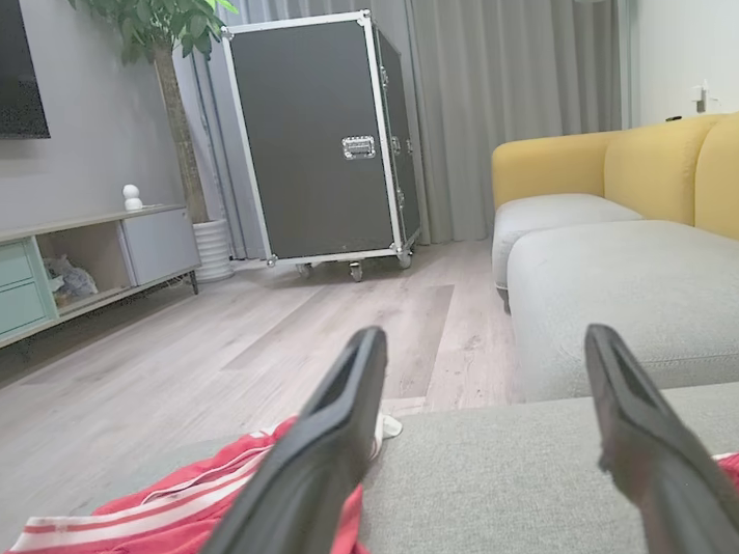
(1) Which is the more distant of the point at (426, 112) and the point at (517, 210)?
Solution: point at (426, 112)
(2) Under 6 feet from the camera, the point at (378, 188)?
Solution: no
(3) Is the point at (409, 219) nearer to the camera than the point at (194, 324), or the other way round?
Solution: point at (194, 324)
